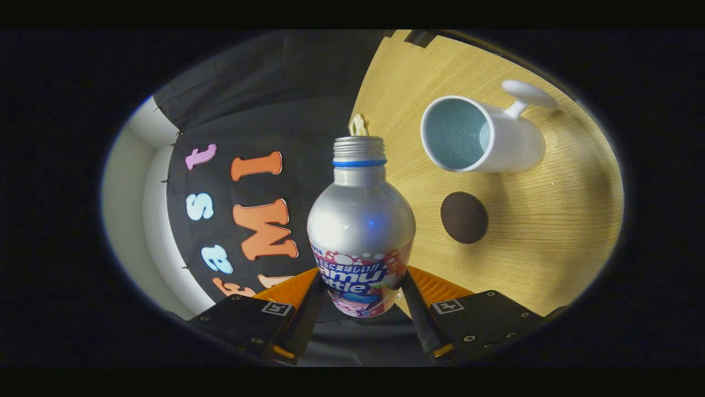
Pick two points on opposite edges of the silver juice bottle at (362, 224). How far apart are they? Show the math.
Real size ≈ 6.0 cm
Edge pixels: (310, 240), (411, 210)
Apparent size = √((411 − 310)² + (240 − 210)²) = 105 px
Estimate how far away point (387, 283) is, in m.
0.105
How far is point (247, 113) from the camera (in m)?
0.559
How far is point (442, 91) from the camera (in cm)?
15.0
